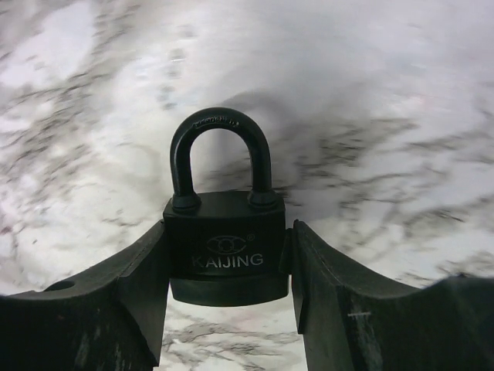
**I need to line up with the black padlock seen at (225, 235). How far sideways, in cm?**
left 0.4 cm

